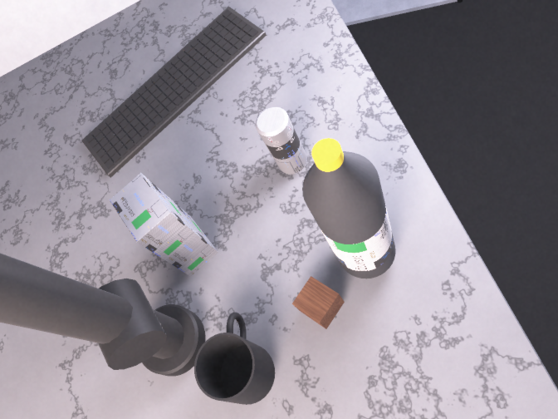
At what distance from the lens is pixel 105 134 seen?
39.66 inches

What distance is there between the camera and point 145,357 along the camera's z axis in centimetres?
66.5

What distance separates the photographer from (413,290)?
2.370ft

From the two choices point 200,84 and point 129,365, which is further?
point 200,84

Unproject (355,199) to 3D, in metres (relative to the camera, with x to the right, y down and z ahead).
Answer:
(0.082, -0.011, 0.530)

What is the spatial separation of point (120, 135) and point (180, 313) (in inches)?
16.69

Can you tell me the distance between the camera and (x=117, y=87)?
1.079 meters

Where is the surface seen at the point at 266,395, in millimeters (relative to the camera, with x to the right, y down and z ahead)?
(-19, 273, 719)

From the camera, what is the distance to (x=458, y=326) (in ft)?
2.253

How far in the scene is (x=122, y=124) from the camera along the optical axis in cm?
100.5

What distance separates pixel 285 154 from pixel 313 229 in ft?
0.433

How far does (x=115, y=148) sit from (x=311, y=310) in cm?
54.6

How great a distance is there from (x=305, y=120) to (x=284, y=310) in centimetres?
35.0

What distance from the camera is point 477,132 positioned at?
1608mm

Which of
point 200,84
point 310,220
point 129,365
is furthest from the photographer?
point 200,84

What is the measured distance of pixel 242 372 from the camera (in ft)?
2.425

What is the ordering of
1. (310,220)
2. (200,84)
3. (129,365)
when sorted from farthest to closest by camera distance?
1. (200,84)
2. (310,220)
3. (129,365)

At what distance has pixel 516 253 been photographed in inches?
56.22

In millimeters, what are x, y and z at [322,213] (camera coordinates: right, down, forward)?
(48, 4, 547)

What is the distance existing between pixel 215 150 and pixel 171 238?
258mm

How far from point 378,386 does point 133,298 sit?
0.358 m
